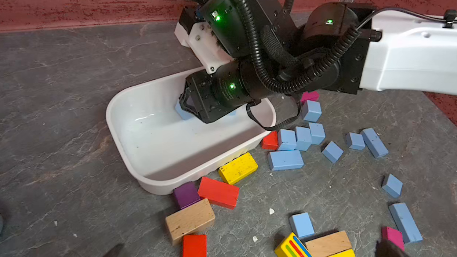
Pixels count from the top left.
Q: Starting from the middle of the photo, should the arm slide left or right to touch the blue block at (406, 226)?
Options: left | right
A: right
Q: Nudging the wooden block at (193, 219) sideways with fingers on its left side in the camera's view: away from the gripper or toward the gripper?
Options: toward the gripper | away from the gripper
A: toward the gripper
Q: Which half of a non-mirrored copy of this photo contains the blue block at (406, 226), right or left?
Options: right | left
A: right
